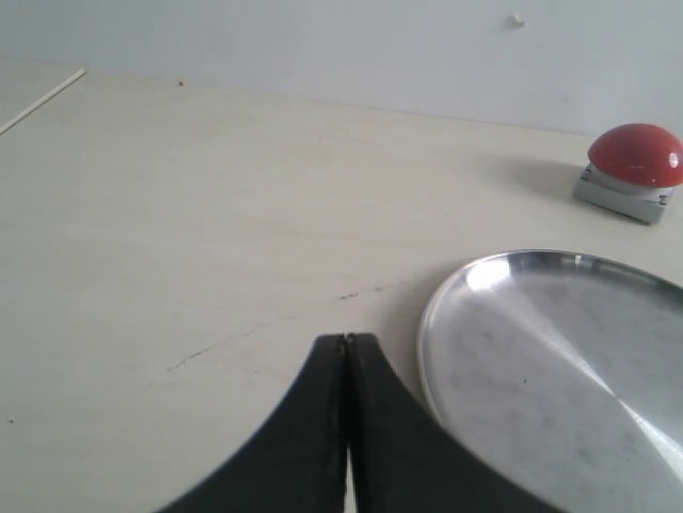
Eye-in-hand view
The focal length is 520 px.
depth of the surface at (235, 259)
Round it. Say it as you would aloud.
forty-one centimetres
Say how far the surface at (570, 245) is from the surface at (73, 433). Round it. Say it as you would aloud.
forty-one centimetres
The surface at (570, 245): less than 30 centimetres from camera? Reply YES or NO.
NO
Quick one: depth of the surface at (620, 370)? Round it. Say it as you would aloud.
thirty-six centimetres
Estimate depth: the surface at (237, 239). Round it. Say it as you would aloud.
forty-three centimetres
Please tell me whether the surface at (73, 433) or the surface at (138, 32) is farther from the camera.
the surface at (138, 32)
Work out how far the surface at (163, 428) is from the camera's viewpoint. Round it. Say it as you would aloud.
twenty-nine centimetres
